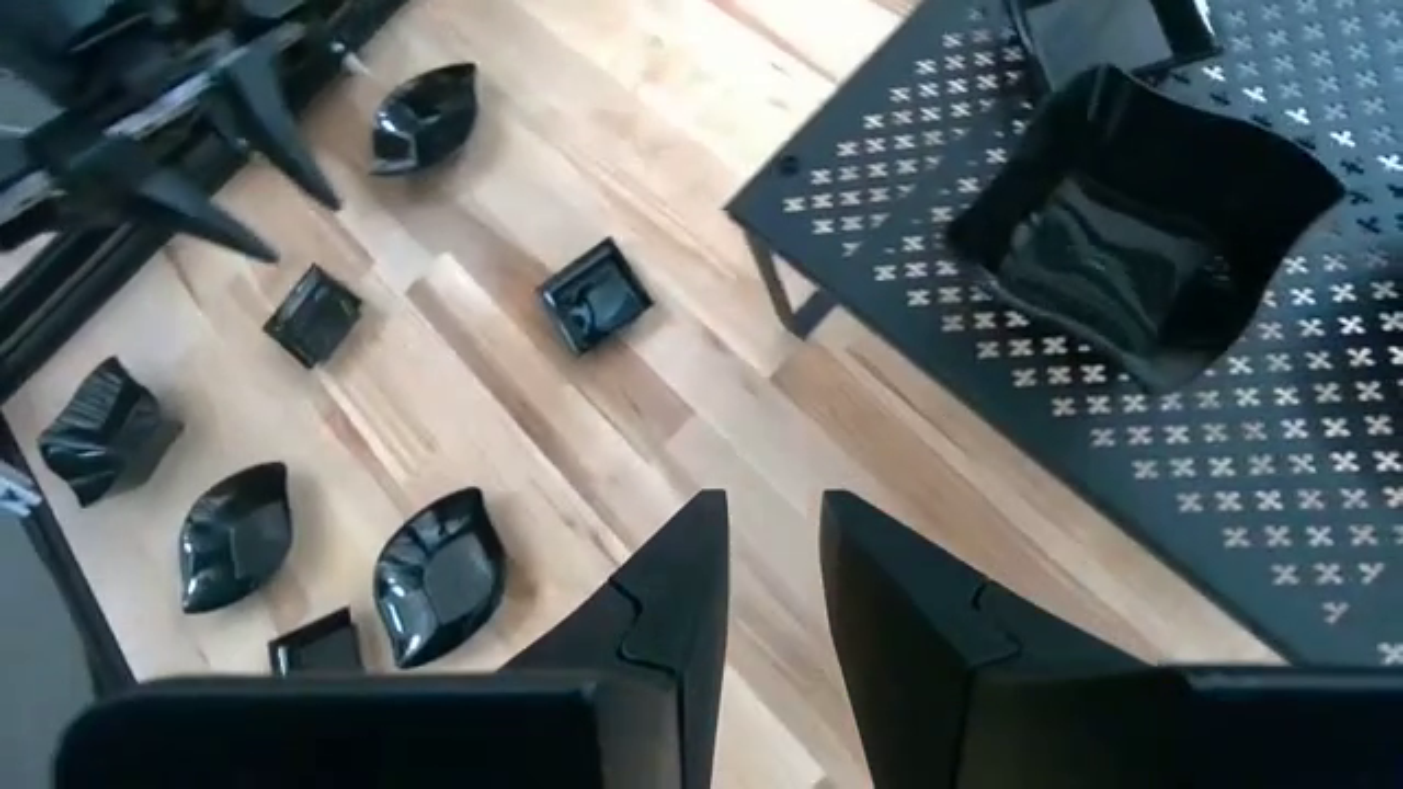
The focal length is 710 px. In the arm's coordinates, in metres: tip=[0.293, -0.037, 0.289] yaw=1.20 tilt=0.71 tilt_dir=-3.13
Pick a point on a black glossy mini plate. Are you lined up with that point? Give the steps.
Black glossy mini plate: pixel (597, 299)
Going straight down, the gripper lands at: (907, 582)
Error right in the picture ≈ -0.183 m
Error up in the picture ≈ 0.180 m
Picture right, in the arm's axes = (cos(yaw), sin(yaw)) = (cos(1.20), sin(1.20)) = (0.362, 0.932)
Picture up, in the arm's axes = (-sin(yaw), cos(yaw)) = (-0.932, 0.362)
Move = error right × picture right + error up × picture up = -0.183 × (0.362, 0.932) + 0.180 × (-0.932, 0.362) = (-0.234, -0.105) m
Goal = tip + move = (0.293, -0.037) + (-0.234, -0.105) = (0.059, -0.142) m
Length of the move = √((-0.234)² + (-0.105)²) = 0.256 m
Lined up (within 0.02 m)? 0.256 ≥ 0.02, so no
